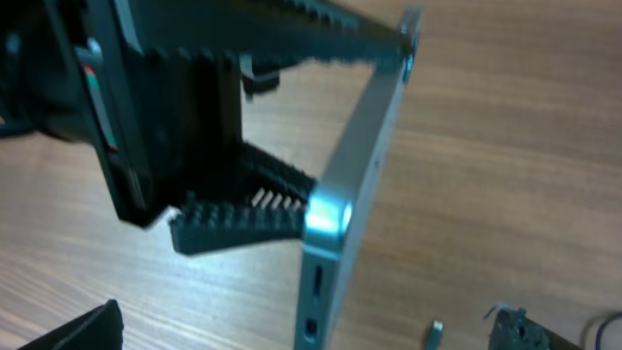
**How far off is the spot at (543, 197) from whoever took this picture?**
42.3 centimetres

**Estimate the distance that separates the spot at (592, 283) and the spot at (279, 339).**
32.7 centimetres

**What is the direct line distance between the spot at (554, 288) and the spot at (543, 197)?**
9.6 centimetres

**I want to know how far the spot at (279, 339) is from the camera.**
42.1 centimetres

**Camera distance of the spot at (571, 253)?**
39.9 centimetres

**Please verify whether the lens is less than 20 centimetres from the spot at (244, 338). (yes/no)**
no

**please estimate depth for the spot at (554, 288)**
39.1 centimetres

